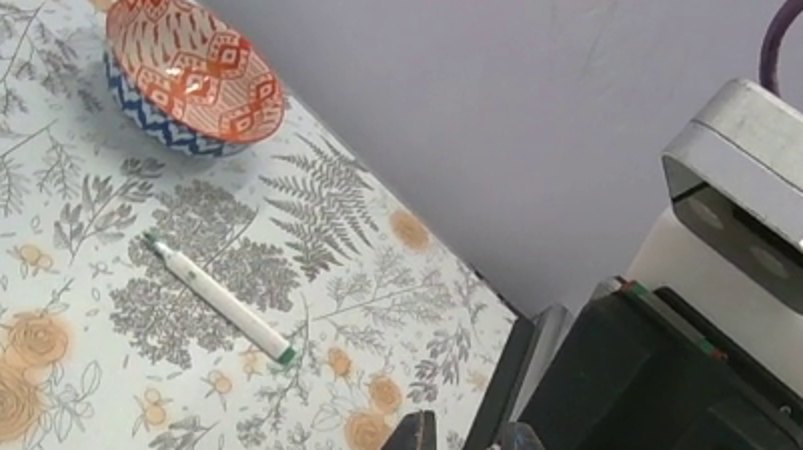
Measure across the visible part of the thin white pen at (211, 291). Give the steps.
Actual span ≈ 11.6 cm
Opposite edges: (143, 233), (292, 360)
Span in pixels = √((292 - 143)² + (360 - 233)²) = 196 px
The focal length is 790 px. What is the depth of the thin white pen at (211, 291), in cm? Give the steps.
Depth = focal length · actual span / span in pixels = 790 · 11.6 / 196 = 46.8 cm
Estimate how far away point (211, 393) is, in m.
0.44
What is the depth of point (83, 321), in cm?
41.0
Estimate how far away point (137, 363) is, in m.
0.42
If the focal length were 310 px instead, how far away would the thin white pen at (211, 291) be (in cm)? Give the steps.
Depth = focal length · actual span / span in pixels = 310 · 11.6 / 196 = 18.3 cm
